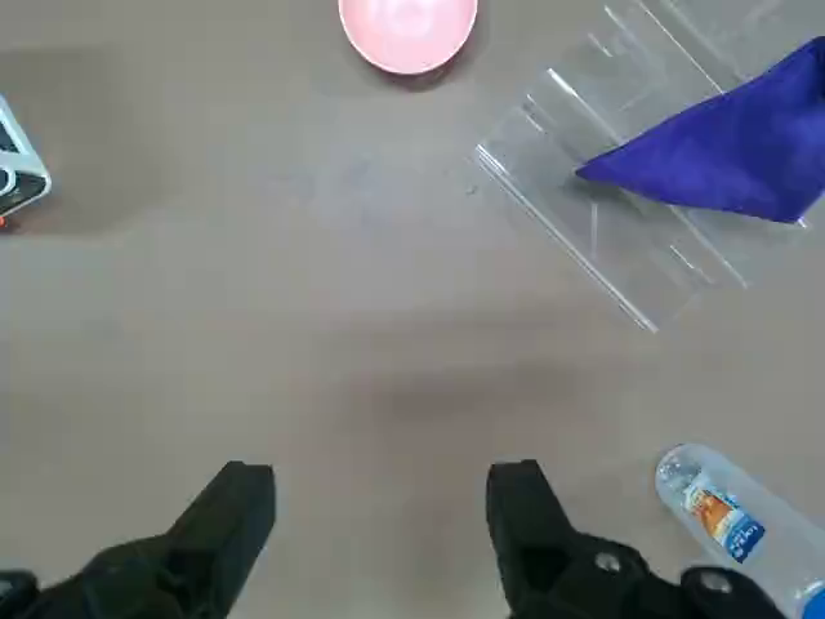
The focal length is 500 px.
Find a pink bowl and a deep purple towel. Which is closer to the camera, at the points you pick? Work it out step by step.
Pink bowl: pixel (406, 25), depth ≈ 51.2 cm
Deep purple towel: pixel (721, 148), depth ≈ 42.4 cm
Comparison: 42.4 < 51.2
Answer: deep purple towel
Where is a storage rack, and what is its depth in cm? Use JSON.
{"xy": [592, 227], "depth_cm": 55.8}
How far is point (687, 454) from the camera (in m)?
0.588
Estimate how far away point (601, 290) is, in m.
0.571
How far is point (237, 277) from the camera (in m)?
0.576
